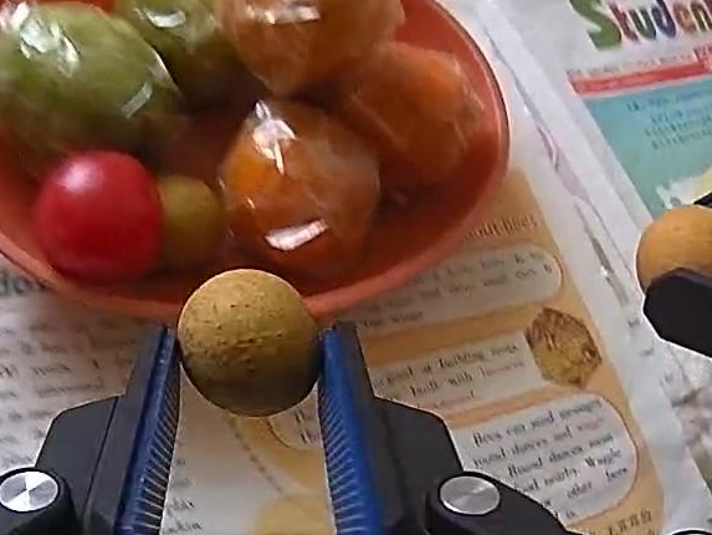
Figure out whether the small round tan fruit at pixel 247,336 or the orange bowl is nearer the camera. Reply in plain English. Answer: The small round tan fruit, by the look of it.
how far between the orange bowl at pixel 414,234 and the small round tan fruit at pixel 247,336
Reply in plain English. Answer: They're about 8.7 centimeters apart.
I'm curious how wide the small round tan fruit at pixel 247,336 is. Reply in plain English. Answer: It's about 2.1 centimeters across.
